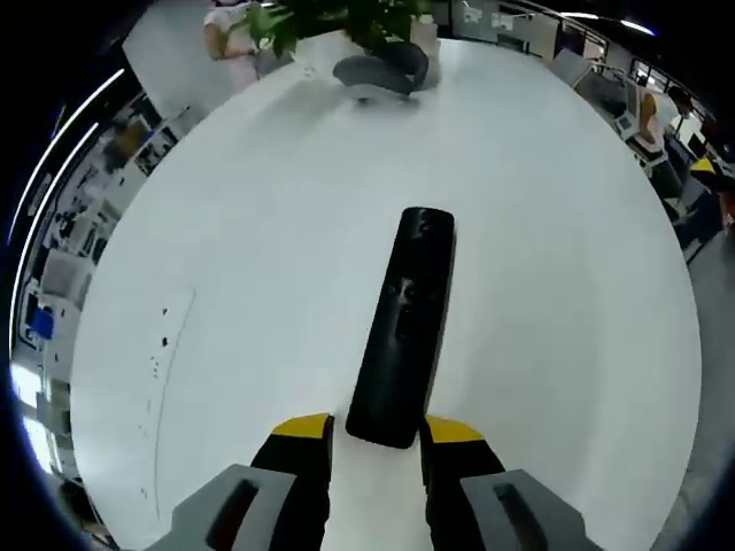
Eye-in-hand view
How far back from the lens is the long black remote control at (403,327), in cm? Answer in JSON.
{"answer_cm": 13.1}

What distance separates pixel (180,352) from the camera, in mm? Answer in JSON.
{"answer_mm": 159}

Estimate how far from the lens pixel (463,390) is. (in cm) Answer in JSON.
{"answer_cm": 12.6}

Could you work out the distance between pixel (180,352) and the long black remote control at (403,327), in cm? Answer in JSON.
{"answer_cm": 19.7}

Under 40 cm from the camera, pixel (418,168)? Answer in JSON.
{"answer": true}

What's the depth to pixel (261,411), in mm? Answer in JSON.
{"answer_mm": 134}

